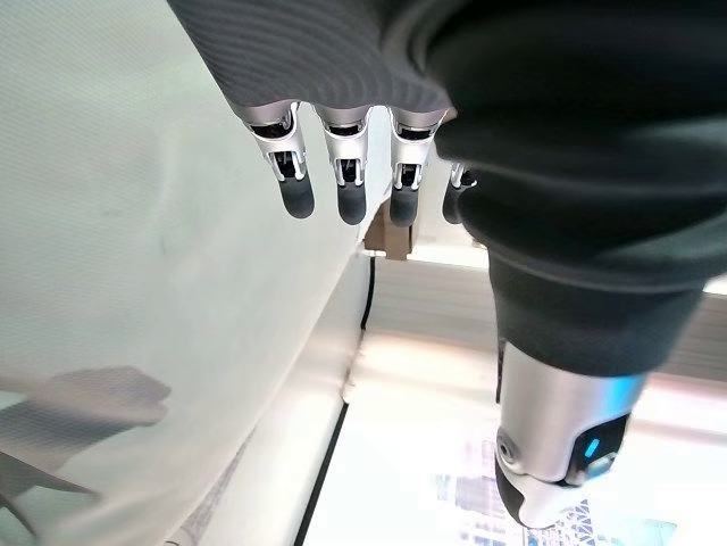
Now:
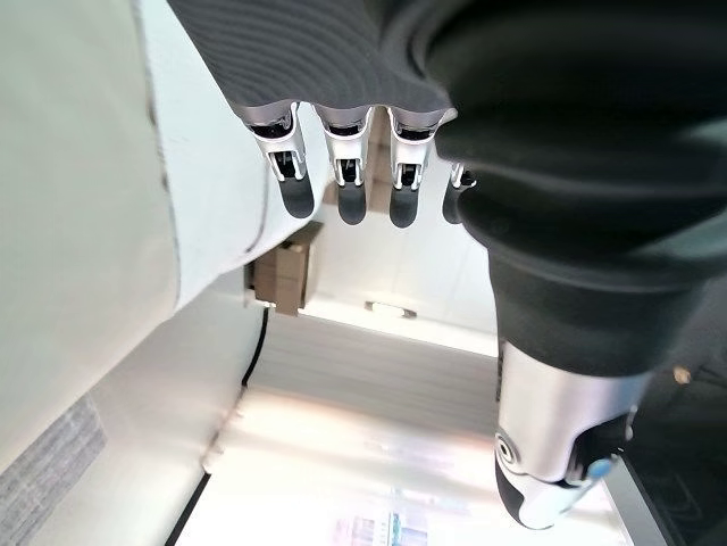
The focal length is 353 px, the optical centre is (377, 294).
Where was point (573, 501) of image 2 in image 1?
on the gripper
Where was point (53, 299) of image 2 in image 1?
[307, 238]
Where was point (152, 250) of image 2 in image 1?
hidden
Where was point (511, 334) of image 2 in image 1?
on the gripper
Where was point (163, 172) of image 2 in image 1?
hidden
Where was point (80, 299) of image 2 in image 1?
[317, 238]
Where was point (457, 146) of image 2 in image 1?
on the gripper
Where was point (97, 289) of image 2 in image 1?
[323, 230]
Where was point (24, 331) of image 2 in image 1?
[296, 264]
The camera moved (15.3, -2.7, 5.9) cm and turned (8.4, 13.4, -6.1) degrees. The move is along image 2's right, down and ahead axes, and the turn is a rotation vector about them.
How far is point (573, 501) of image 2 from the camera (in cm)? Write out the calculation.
Same point in image 1: it moves with the camera, so can't triangulate
Estimated depth: about 6.8 cm
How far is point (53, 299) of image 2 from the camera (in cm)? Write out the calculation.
Same point in image 1: (307, 238)
Lens distortion: small
Without the rotation = (307, 238) rotated by (-8.4, -13.4, 6.1) degrees = (221, 276)
Disparity in x = 221 - 53 = 168 px
Pixels from centre = 221 - 377 = -156 px
Depth = (focal length * move right - pixels from centre * move ahead) / disparity = (353 * 15.3 - (-156) * 5.9) / 168 = (5400.9 - (-920.4)) / 168 = 6321.3 / 168 = 37.6 cm
